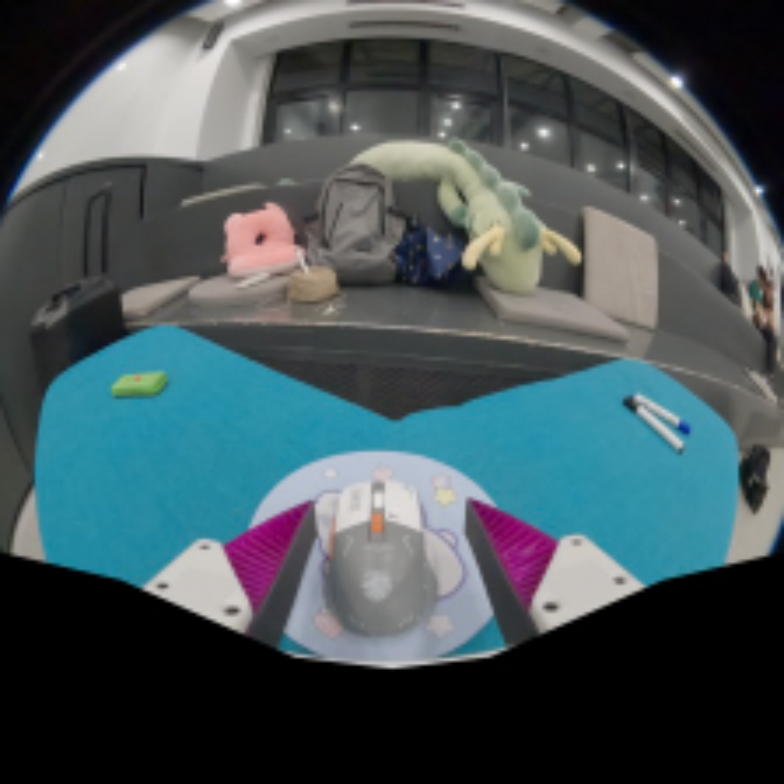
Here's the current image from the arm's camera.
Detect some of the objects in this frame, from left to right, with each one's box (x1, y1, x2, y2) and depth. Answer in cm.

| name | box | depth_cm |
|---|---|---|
| green eraser | [112, 371, 168, 396] | 34.8 |
| beige seat cushion | [122, 276, 200, 318] | 76.0 |
| beige seat cushion | [189, 276, 287, 308] | 78.9 |
| pink plush pillow | [220, 203, 301, 276] | 100.8 |
| gray backpack | [304, 164, 406, 284] | 91.3 |
| gray computer mouse | [326, 480, 438, 637] | 14.8 |
| green dragon plush toy | [354, 140, 581, 294] | 77.2 |
| dark blue bag | [396, 217, 472, 287] | 94.5 |
| beige seat cushion | [476, 276, 630, 343] | 82.5 |
| beige seat cushion | [584, 206, 658, 329] | 94.1 |

